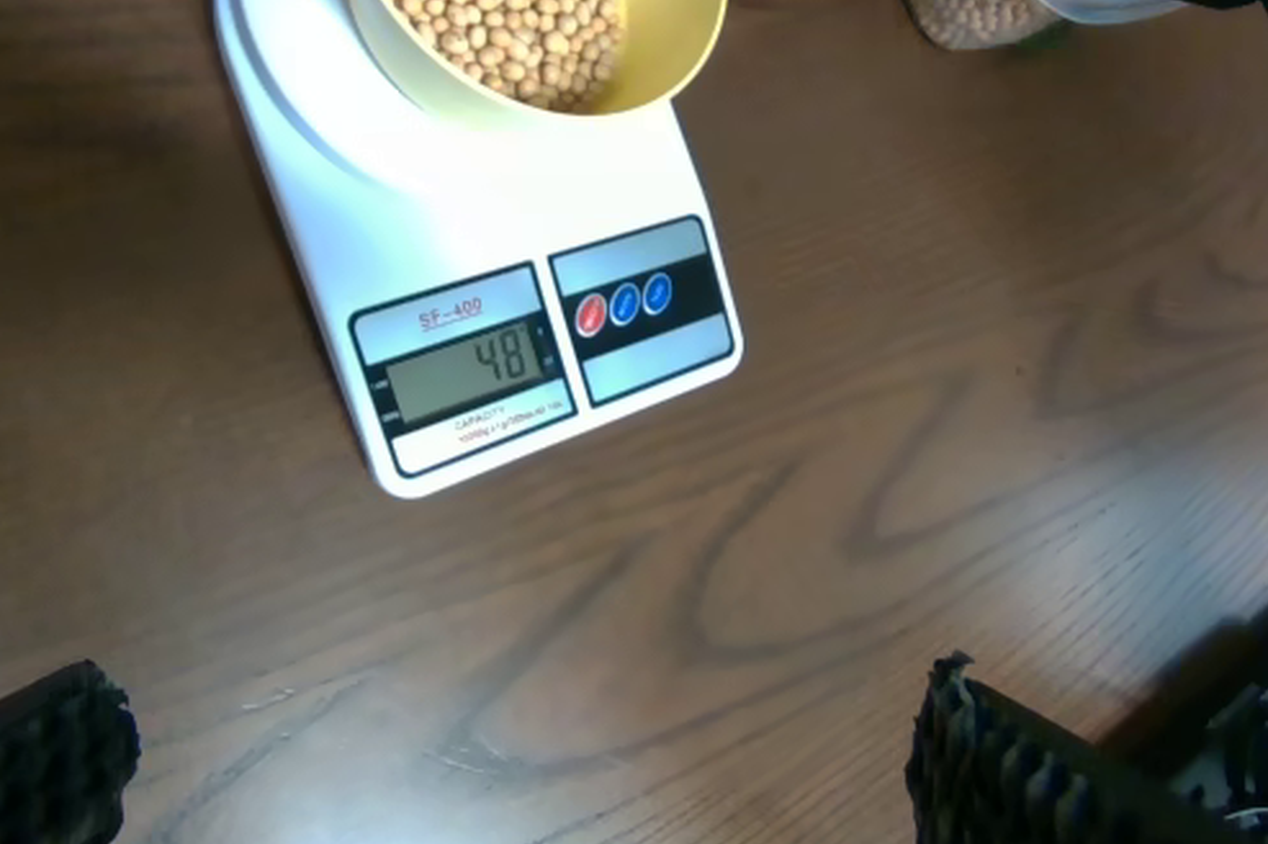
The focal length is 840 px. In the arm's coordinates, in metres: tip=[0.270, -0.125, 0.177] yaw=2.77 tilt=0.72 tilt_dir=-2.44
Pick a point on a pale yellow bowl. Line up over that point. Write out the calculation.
Pale yellow bowl: pixel (680, 47)
Going straight down, the gripper lands at: (301, 621)
Offset right in the picture ≈ 0.095 m
Offset up in the picture ≈ 0.175 m
Picture right, in the arm's axes = (cos(yaw), sin(yaw)) = (cos(2.77), sin(2.77)) = (-0.932, 0.363)
Picture up, in the arm's axes = (-sin(yaw), cos(yaw)) = (-0.363, -0.932)
Move = offset right × picture right + offset up × picture up = 0.095 × (-0.932, 0.363) + 0.175 × (-0.363, -0.932) = (-0.152, -0.129) m
Goal = tip + move = (0.270, -0.125) + (-0.152, -0.129) = (0.118, -0.254) m
Distance to move = √((-0.152)² + (-0.129)²) = 0.199 m
Lined up before moving (within 0.02 m)? 0.199 ≥ 0.02, so no
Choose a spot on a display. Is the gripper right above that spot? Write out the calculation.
Display: pixel (461, 374)
Going straight down, the gripper lands at: (301, 621)
Offset right in the picture ≈ 0.045 m
Offset up in the picture ≈ 0.080 m
Picture right, in the arm's axes = (cos(yaw), sin(yaw)) = (cos(2.77), sin(2.77)) = (-0.932, 0.363)
Picture up, in the arm's axes = (-sin(yaw), cos(yaw)) = (-0.363, -0.932)
Move = offset right × picture right + offset up × picture up = 0.045 × (-0.932, 0.363) + 0.080 × (-0.363, -0.932) = (-0.071, -0.058) m
Goal = tip + move = (0.270, -0.125) + (-0.071, -0.058) = (0.199, -0.183) m
Distance to move = √((-0.071)² + (-0.058)²) = 0.092 m
Lined up (within 0.02 m)? 0.092 ≥ 0.02, so no
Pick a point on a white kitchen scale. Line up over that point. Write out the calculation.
White kitchen scale: pixel (507, 253)
Going straight down, the gripper lands at: (301, 621)
Offset right in the picture ≈ 0.059 m
Offset up in the picture ≈ 0.122 m
Picture right, in the arm's axes = (cos(yaw), sin(yaw)) = (cos(2.77), sin(2.77)) = (-0.932, 0.363)
Picture up, in the arm's axes = (-sin(yaw), cos(yaw)) = (-0.363, -0.932)
Move = offset right × picture right + offset up × picture up = 0.059 × (-0.932, 0.363) + 0.122 × (-0.363, -0.932) = (-0.099, -0.092) m
Goal = tip + move = (0.270, -0.125) + (-0.099, -0.092) = (0.171, -0.217) m
Distance to move = √((-0.099)² + (-0.092)²) = 0.135 m
Lined up before moving (within 0.02 m)? 0.135 ≥ 0.02, so no
